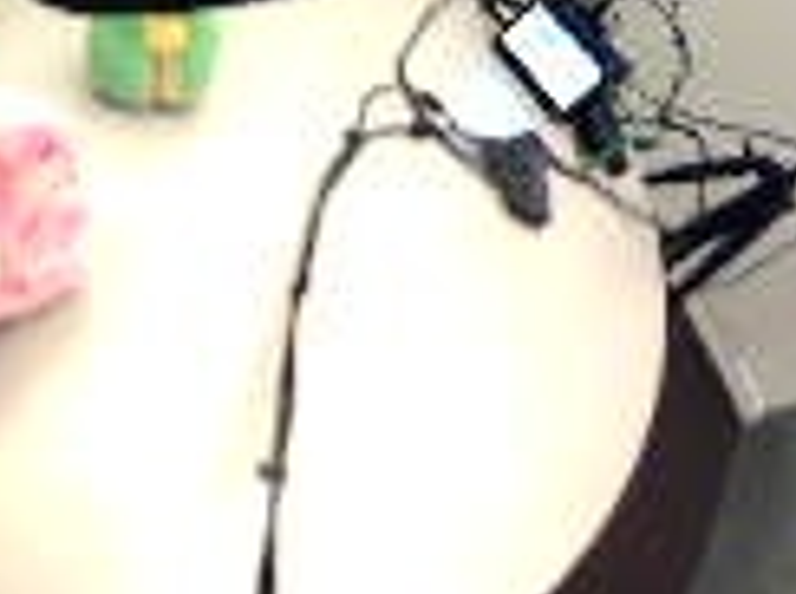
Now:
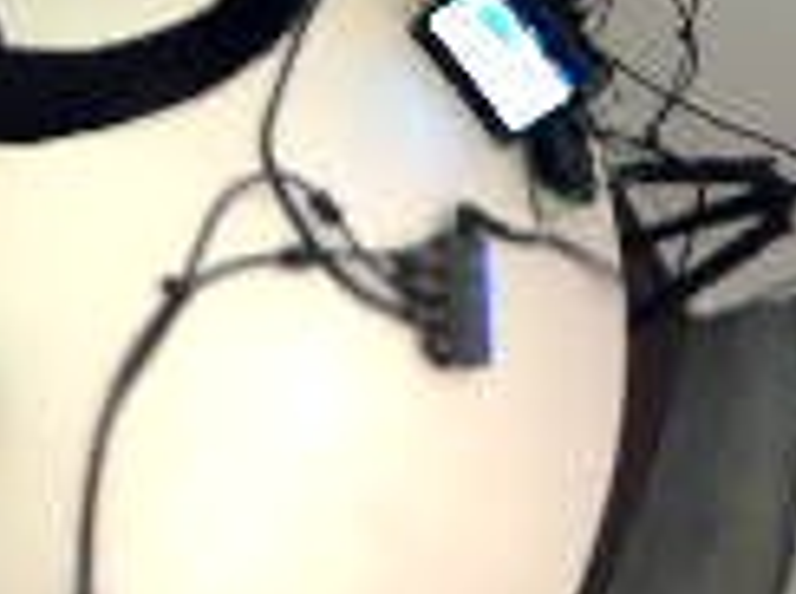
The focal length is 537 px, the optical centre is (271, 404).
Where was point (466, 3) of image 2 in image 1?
[526, 23]
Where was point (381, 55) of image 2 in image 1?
[471, 63]
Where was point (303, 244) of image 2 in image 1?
[423, 123]
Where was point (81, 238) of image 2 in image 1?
[292, 76]
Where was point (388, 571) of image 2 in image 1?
[483, 322]
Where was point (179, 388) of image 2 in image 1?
[344, 158]
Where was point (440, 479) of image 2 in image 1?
[518, 283]
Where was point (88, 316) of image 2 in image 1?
[293, 107]
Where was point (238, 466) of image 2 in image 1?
[378, 210]
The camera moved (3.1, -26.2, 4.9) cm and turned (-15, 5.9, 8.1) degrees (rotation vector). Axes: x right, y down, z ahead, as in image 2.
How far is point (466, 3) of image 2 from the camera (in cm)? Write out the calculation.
Same point in image 1: (526, 23)
Lens distortion: too large to triangulate
Estimated depth ≈ 30.5 cm
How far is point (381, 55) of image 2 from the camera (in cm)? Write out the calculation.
Same point in image 1: (471, 63)
Lens distortion: too large to triangulate
Estimated depth ≈ 33.1 cm
